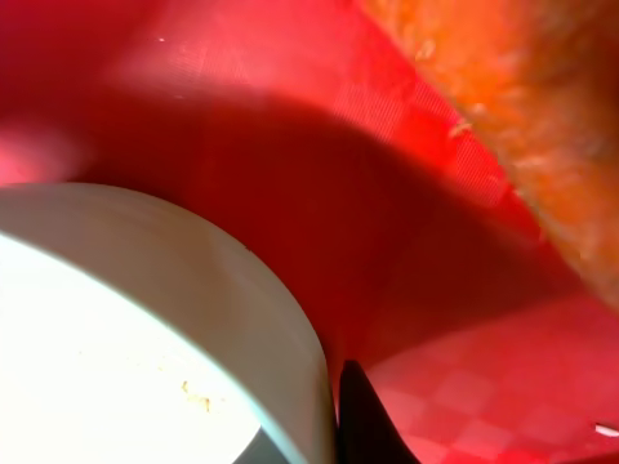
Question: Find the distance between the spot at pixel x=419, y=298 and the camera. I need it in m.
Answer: ~0.091 meters

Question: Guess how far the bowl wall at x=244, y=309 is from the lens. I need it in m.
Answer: ~0.075 meters

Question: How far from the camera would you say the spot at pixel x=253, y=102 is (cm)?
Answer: ~7.9 centimeters

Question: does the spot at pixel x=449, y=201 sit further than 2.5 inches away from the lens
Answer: Yes

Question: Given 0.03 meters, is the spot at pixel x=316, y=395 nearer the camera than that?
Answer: No

